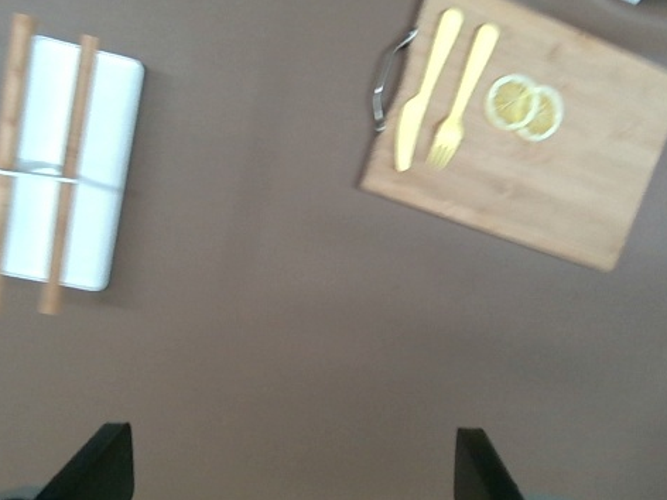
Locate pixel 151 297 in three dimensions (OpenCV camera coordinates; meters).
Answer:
(-0.196, 0.051, 0.587)

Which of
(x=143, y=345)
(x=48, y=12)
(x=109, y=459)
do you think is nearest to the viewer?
(x=109, y=459)

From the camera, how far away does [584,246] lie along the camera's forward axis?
0.658 m

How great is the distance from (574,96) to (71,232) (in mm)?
564

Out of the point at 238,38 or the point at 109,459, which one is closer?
the point at 109,459

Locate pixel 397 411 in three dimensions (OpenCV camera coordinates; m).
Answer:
(0.078, 0.196, 0.662)

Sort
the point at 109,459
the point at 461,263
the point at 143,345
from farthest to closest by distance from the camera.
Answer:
the point at 461,263, the point at 143,345, the point at 109,459

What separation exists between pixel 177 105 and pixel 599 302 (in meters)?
0.551

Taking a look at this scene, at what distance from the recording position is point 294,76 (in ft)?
1.882

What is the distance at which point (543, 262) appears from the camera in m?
0.660

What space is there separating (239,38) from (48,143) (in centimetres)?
21.2

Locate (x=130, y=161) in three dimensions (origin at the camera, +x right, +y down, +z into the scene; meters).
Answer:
(-0.208, -0.090, 0.559)

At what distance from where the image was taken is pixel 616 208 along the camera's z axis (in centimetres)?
65.5

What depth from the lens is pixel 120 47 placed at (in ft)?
1.768

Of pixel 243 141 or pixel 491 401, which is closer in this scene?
pixel 243 141

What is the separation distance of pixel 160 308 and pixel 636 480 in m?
0.666

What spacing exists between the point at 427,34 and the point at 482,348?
0.368 meters

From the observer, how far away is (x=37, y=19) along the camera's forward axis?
0.522 meters

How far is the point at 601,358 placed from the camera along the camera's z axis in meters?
0.697

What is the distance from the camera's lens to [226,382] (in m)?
0.619

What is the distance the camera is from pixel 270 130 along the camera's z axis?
0.579 metres

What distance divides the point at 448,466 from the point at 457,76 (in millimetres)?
470

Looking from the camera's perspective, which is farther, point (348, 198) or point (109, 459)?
point (348, 198)
